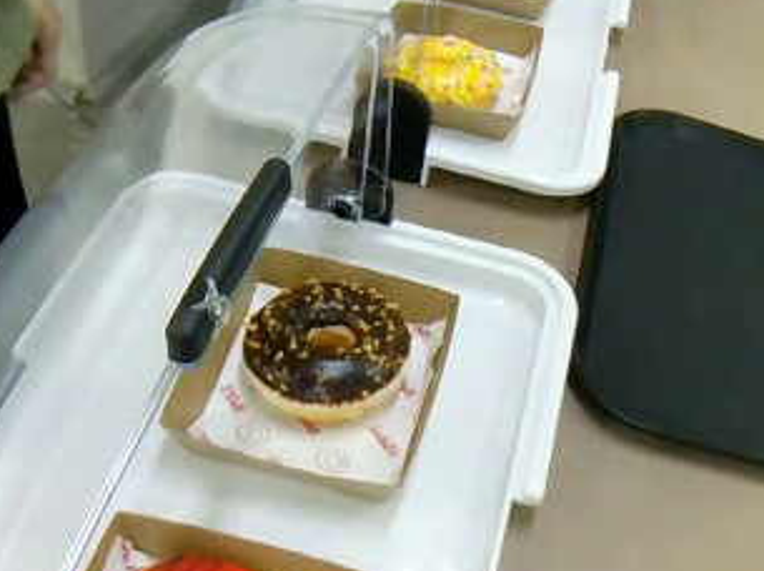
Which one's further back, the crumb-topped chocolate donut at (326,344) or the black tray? the black tray
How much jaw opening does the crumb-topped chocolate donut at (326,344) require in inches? 3.6 inches
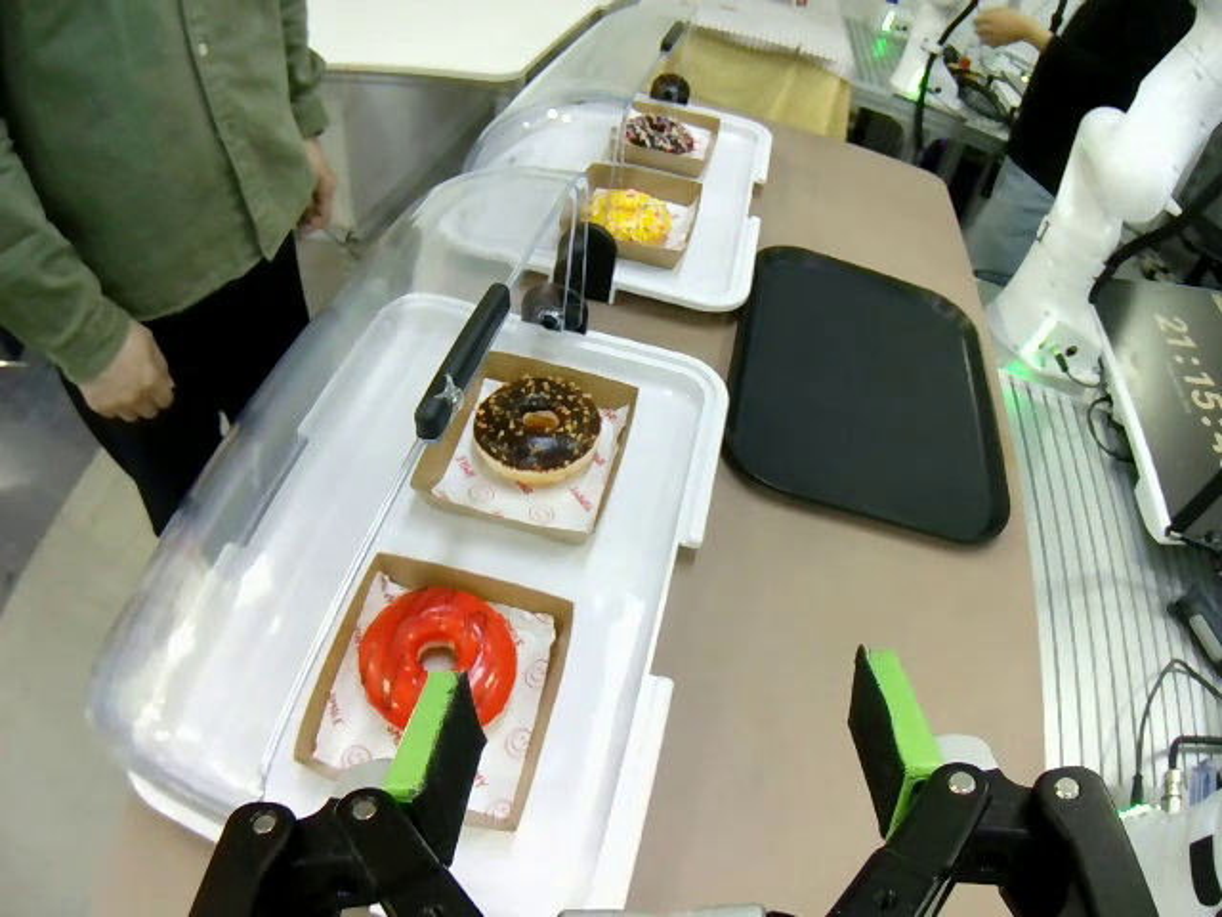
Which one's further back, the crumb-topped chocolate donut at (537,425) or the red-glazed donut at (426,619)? the crumb-topped chocolate donut
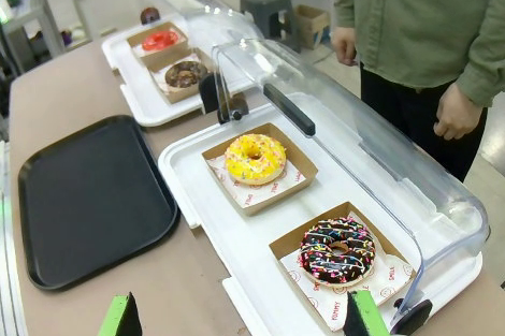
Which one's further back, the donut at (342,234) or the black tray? the black tray
